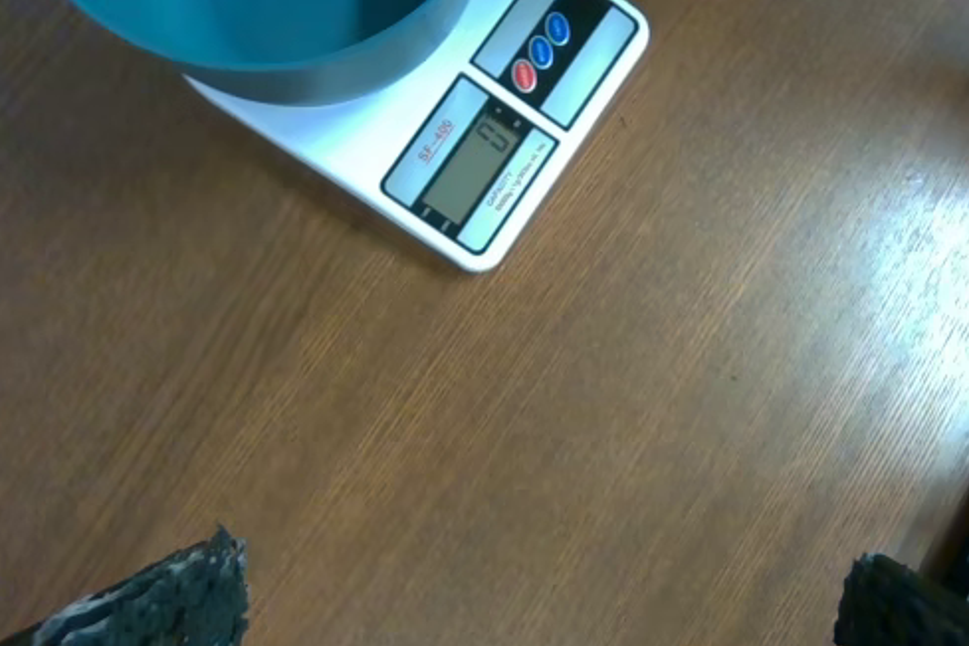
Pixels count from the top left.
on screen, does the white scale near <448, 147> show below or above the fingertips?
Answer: above
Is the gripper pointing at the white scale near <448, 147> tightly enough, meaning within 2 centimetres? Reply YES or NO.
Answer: NO
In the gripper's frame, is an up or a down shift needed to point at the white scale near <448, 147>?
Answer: up
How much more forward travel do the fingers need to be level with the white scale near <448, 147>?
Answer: 0.24 metres
